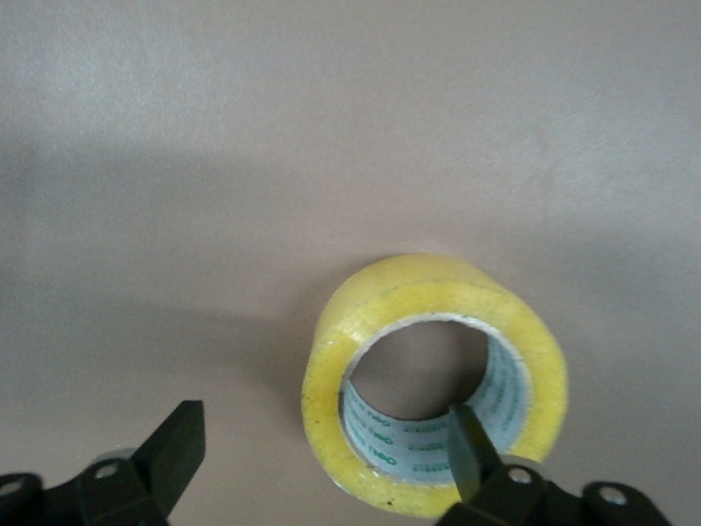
Distance from camera to the spot at (521, 181): does it exceed 410 mm? Return a boolean. -> False
The spot at (530, 334) closer than 400 mm to the lens? Return a boolean. -> True
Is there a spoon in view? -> No, there is no spoon in view.
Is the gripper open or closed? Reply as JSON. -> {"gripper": "open"}
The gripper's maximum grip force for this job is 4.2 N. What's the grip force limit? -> 4.2 N
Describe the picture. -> A roll of yellowish tape with a pale, printed core sits on a plain grey surface, with two black gripper fingers at the bottom edge, one of them overlapping the roll.
